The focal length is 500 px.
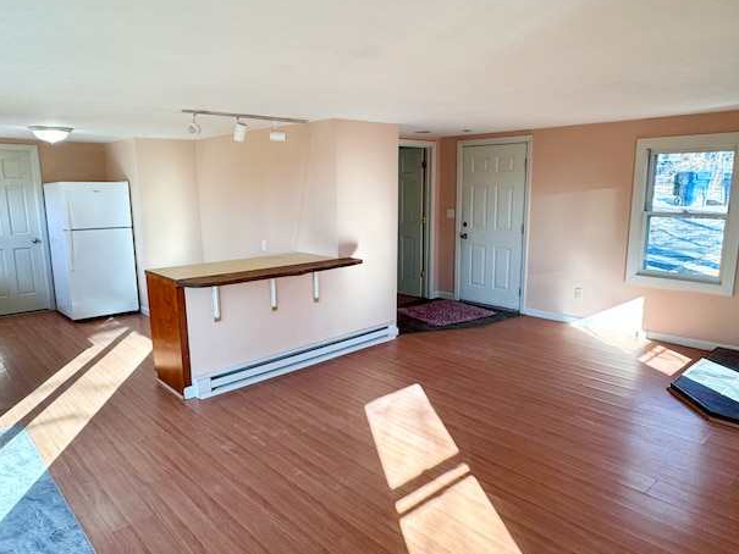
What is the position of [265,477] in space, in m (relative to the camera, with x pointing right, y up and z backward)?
(-0.57, -1.11, -2.72)

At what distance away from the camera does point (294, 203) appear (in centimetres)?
482

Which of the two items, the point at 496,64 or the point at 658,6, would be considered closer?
the point at 658,6

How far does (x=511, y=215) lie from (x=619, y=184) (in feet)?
4.18

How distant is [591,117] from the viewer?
4644 mm

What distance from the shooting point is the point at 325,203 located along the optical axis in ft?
14.8

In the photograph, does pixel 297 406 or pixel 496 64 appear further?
pixel 297 406

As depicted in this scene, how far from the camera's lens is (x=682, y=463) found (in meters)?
2.80

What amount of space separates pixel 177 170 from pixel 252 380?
10.7ft

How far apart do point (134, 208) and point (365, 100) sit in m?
3.83

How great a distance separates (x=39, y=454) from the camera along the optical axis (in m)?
2.97

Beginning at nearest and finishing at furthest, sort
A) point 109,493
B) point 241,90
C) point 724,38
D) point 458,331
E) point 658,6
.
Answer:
point 658,6 → point 724,38 → point 109,493 → point 241,90 → point 458,331

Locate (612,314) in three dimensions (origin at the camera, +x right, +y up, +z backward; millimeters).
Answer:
(2561, -393, -5231)

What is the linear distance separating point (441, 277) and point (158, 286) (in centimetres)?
395

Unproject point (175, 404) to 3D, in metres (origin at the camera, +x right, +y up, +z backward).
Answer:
(-1.44, -0.95, -3.67)

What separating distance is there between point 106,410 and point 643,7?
12.7 ft

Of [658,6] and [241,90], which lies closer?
[658,6]

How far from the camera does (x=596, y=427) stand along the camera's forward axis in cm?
323

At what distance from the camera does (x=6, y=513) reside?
244cm

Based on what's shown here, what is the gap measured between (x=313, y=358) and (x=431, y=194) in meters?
3.02

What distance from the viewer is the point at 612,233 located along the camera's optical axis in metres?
5.11

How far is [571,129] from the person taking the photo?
5293 mm

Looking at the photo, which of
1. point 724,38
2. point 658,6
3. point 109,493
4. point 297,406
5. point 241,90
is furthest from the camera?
point 297,406
